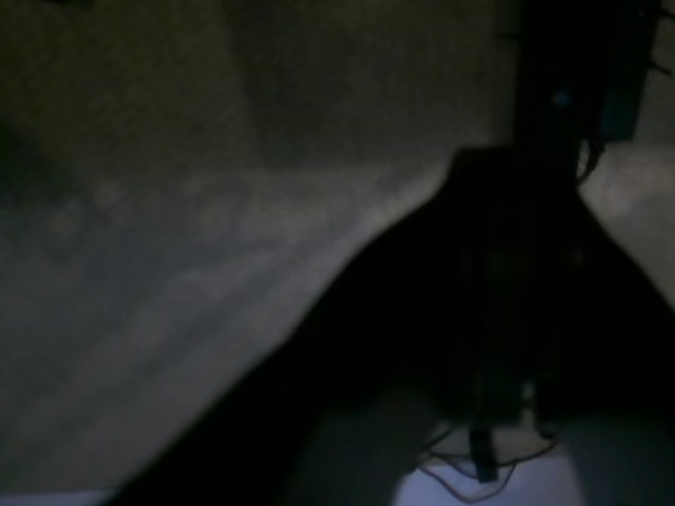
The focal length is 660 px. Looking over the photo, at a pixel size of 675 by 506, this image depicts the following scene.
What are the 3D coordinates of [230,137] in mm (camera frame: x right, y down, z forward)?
(-60, -68, 407)

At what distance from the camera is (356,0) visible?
34.3 centimetres

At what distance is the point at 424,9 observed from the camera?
0.338 m

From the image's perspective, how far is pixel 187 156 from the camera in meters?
0.419

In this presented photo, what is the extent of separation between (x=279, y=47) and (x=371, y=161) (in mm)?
82

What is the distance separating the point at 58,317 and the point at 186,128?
196 mm

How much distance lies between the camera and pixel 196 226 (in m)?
0.453

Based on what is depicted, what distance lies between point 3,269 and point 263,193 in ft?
0.635

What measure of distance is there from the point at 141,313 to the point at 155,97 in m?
0.175

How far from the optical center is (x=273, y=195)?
0.427m

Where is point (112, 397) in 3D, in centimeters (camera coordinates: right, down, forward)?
(-17.0, 11.4, 57.6)

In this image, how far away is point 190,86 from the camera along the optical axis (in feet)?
1.280

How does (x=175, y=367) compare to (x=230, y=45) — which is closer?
(x=230, y=45)

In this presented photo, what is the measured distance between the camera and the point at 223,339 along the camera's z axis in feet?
1.693

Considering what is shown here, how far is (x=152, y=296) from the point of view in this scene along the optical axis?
0.499 metres

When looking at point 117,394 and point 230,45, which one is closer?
point 230,45

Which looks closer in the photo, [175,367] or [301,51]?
[301,51]

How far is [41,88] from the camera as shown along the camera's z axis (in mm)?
406

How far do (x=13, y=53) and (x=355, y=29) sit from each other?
0.183 metres

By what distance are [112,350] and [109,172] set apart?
0.530 ft

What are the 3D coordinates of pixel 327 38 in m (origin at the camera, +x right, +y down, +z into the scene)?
(-0.004, -0.115, 0.358)
